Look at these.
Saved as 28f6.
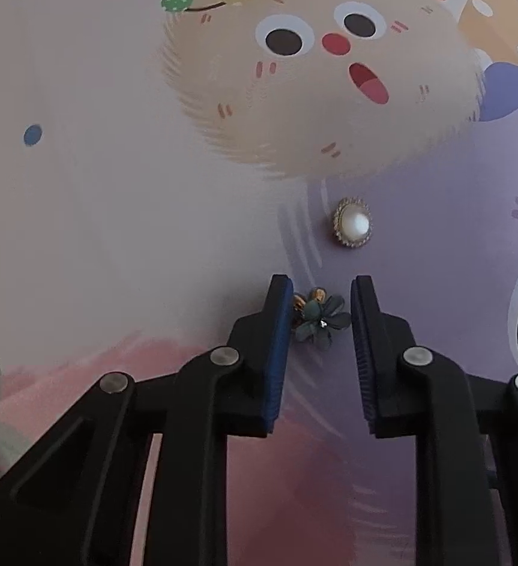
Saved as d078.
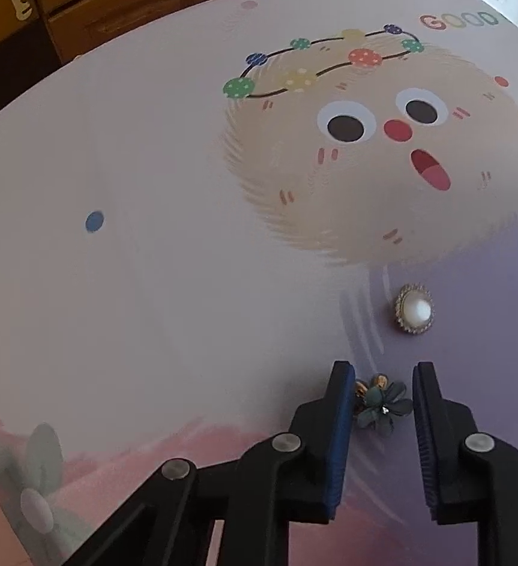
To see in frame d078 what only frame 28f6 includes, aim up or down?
Down.
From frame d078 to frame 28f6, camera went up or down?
Down.
